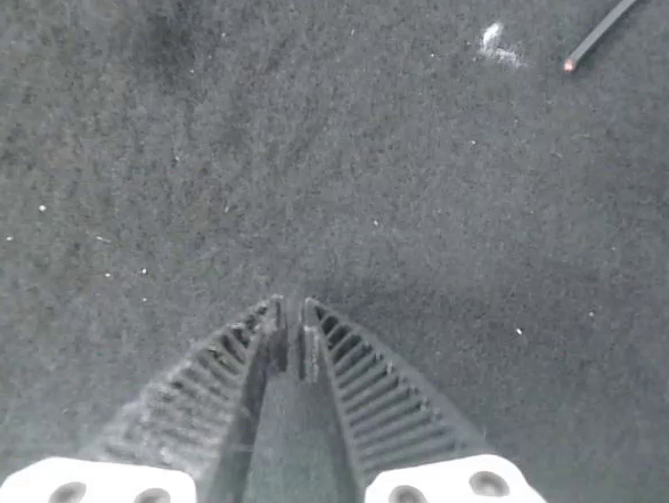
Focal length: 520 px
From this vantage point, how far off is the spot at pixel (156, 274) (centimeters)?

13.0 centimetres

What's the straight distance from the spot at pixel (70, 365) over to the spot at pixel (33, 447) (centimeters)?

2.3 centimetres

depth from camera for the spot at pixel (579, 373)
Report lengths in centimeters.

12.9 centimetres

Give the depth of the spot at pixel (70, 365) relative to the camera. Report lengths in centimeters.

12.9 centimetres

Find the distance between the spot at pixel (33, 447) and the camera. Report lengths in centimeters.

12.9 centimetres

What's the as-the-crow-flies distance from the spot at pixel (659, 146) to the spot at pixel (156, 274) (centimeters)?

13.3 centimetres

